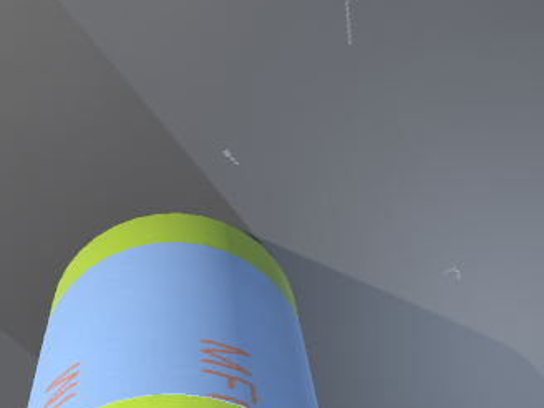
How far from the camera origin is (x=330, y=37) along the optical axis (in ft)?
0.680

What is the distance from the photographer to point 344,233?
0.224 m

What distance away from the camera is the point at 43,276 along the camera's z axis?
222 millimetres

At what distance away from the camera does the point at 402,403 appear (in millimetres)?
242

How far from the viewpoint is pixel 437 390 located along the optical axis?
0.791 ft
